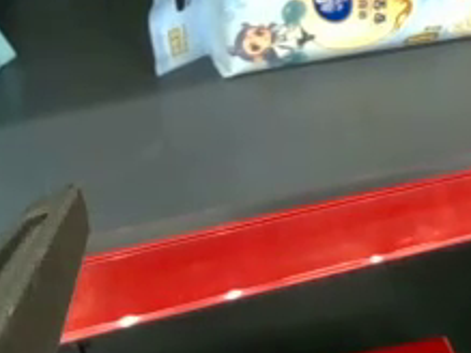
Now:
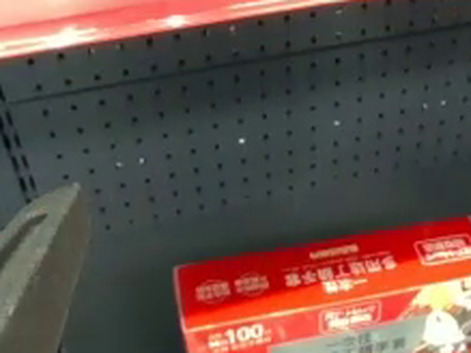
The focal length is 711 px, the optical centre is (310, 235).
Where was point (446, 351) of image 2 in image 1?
out of view
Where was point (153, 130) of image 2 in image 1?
hidden
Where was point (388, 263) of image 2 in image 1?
out of view
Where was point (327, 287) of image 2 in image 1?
out of view
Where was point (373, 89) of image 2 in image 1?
hidden
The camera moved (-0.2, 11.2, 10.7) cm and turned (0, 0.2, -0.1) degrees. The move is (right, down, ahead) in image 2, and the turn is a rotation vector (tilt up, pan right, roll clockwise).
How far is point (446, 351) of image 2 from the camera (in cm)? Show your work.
In image 1: out of view, so can't triangulate
Depth ≈ 57.3 cm
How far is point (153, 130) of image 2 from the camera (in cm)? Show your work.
In image 1: hidden, so can't triangulate
Depth ≈ 69.3 cm
